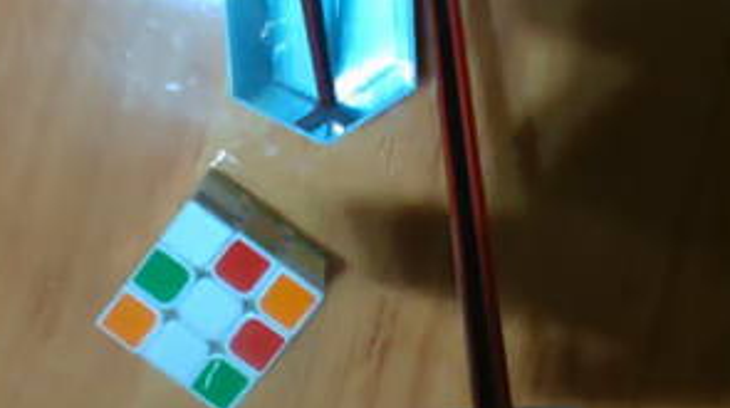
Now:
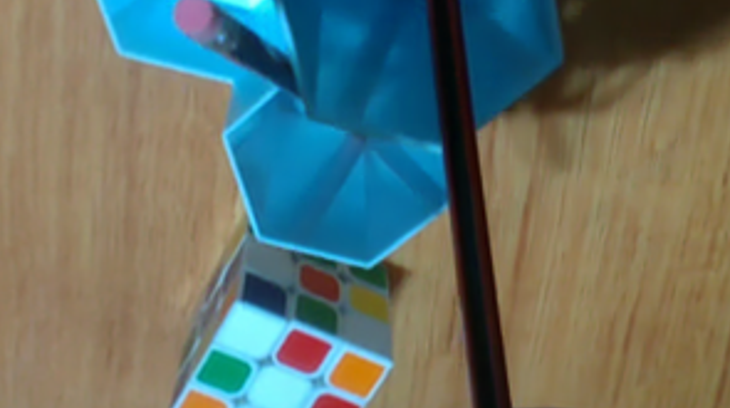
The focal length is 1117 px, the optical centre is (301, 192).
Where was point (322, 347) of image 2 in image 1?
[261, 264]
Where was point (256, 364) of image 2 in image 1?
[194, 273]
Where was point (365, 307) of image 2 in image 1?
[303, 259]
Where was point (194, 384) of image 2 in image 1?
[129, 286]
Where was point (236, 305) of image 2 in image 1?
[188, 204]
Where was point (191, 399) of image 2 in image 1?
[123, 303]
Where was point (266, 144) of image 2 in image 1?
[247, 51]
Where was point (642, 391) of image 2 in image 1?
out of view
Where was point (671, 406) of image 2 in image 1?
out of view
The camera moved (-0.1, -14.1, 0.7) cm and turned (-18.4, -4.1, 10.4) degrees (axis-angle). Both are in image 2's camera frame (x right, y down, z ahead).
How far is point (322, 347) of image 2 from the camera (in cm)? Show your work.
Match in image 1: (261, 264)
Lens distortion: small
Corrected for the turn = (261, 264) rotated by (18.4, 4.1, -10.4) degrees = (322, -101)
Disparity in y = -101 - 347 = -448 px
Pixels from centre = -101 - 192 = -293 px
Depth = (focal length × move down - pixels from centre × move ahead) / disparity = (1117 × (-14.1) - (-293) × 0.7) / (-448) = (-15749.7 - (-205.1)) / (-448) = -15544.6 / (-448) = 34.7 cm
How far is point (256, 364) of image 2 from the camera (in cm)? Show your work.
Match in image 1: (194, 273)
Lens distortion: small
Corrected for the turn = (194, 273) rotated by (18.4, 4.1, -10.4) degrees = (256, -78)
Disparity in y = -78 - 364 = -442 px
Pixels from centre = -78 - 192 = -270 px
Depth = (focal length × move down - pixels from centre × move ahead) / disparity = (1117 × (-14.1) - (-270) × 0.7) / (-442) = (-15749.7 - (-189)) / (-442) = -15560.7 / (-442) = 35.2 cm
